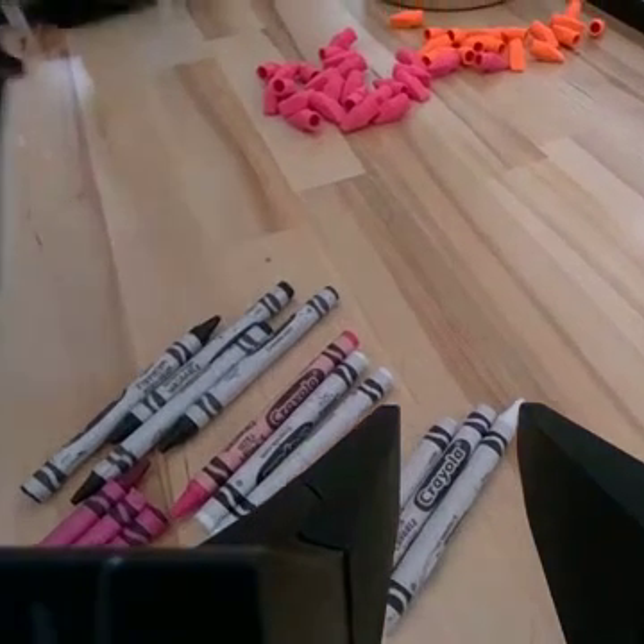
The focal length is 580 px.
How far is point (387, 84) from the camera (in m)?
0.356
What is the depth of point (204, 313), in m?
0.248
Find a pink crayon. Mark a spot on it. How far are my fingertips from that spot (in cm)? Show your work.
Where the fingertips would meet: at (467, 424), depth ~ 10.9 cm
Pink crayon: at (213, 474), depth ~ 19.3 cm
Forward = object depth - fingertip depth = 19.3 - 10.9 = 8.4 cm
Right of the fingertips ~ -7.6 cm
Down from the fingertips ~ 3.1 cm
Straight-line distance = sqrt(forward**2 + right**2 + down**2) = sqrt(8.4**2 + (-7.6)**2 + 3.1**2) = 11.7 cm
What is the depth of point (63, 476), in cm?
19.7
